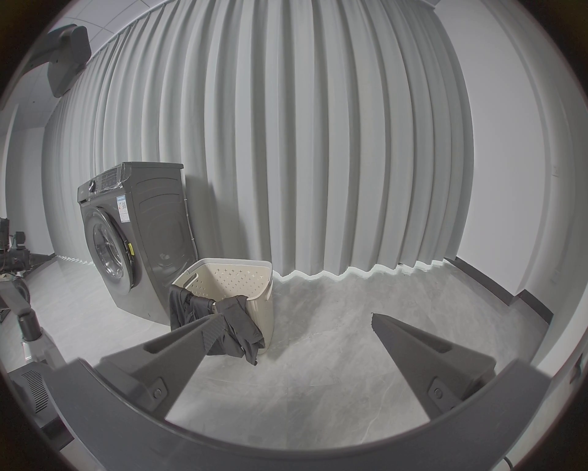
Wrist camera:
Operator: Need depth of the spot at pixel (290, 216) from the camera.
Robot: 1.035 metres
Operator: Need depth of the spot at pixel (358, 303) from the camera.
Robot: 0.887 metres
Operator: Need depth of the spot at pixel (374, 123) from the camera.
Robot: 0.821 metres
